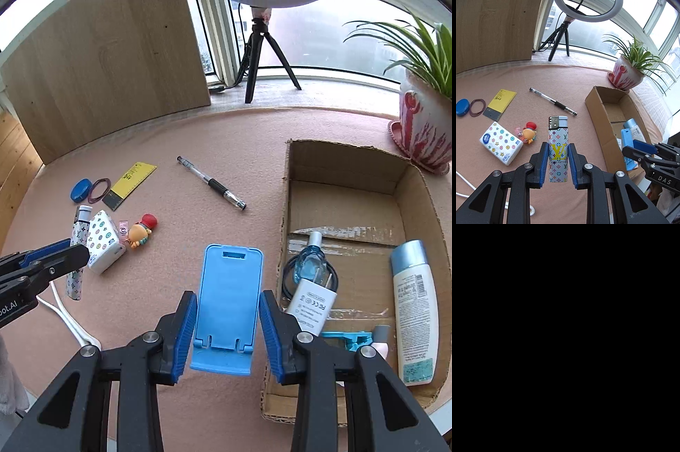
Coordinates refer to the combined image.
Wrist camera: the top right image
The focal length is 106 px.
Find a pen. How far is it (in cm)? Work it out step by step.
Position in the image: (553, 101)
Edge pixels: (529, 88), (576, 115)
Apparent span = sqrt((576 - 529)**2 + (115 - 88)**2) = 54 px
Real span ~ 14.9 cm
Depth = focal length * real span / apparent span = 106 * 14.9 / 54 = 29.2 cm
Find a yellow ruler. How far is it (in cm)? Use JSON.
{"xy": [500, 104], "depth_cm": 23.6}
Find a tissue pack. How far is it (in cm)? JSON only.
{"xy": [501, 143], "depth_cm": 16.7}
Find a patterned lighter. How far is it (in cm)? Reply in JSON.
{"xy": [558, 148], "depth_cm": 11.3}
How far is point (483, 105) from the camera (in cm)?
22.2
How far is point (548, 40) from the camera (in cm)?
39.4
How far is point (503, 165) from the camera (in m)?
0.17
